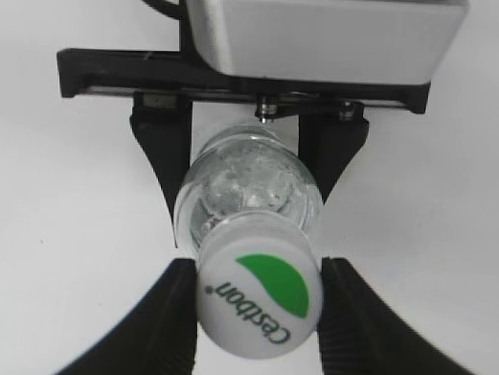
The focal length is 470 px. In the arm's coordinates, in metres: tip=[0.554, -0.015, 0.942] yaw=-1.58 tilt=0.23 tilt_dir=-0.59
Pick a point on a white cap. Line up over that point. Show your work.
White cap: pixel (258, 294)
Going straight down, the gripper lands at: (260, 295)
Error right in the picture ≈ -0.002 m
Error up in the picture ≈ 0.006 m
Picture right, in the arm's axes = (cos(yaw), sin(yaw)) = (cos(-1.58), sin(-1.58)) = (-0.009, -1.000)
Picture up, in the arm's axes = (-sin(yaw), cos(yaw)) = (1.000, -0.009)
Move = error right * picture right + error up * picture up = -0.002 * (-0.009, -1.000) + 0.006 * (1.000, -0.009) = (0.006, 0.002) m
Goal = tip + move = (0.554, -0.015) + (0.006, 0.002) = (0.560, -0.013) m
Length of the move = sqrt(0.006^2 + 0.002^2) = 0.006 m
Lined up before moving (within 0.02 m)? 0.006 < 0.02, so yes
